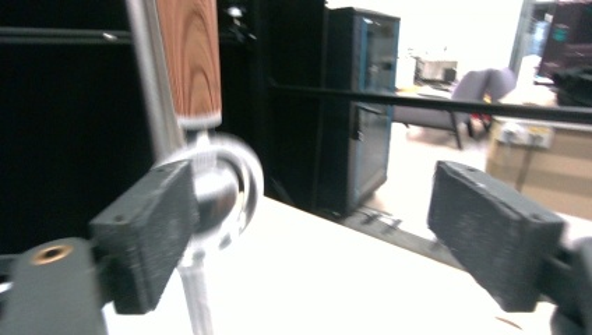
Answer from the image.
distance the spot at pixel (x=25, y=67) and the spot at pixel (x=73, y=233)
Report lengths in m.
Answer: 0.544m
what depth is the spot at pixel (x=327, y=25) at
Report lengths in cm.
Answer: 147.0cm
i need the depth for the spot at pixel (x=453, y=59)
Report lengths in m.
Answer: 4.322m
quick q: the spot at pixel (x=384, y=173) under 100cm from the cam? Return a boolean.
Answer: false
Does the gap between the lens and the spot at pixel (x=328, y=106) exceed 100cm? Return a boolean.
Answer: true
